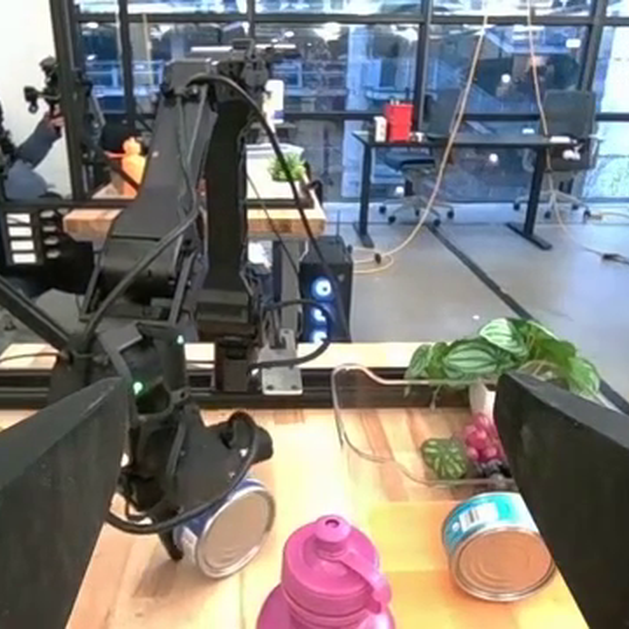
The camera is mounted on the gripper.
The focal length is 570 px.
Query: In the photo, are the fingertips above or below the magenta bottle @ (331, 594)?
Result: The fingertips appear above the magenta bottle @ (331, 594) in the photo.
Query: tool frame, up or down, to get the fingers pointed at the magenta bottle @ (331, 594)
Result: To aim directly at the magenta bottle @ (331, 594), the end effector must shift, in its own frame, down.
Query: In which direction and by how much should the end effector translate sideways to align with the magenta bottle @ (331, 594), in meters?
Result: For the magenta bottle @ (331, 594): 0.016 m to the right.
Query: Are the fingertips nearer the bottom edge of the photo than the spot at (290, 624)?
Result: No.
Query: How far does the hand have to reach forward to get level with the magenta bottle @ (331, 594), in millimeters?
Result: The magenta bottle @ (331, 594): 94 mm.
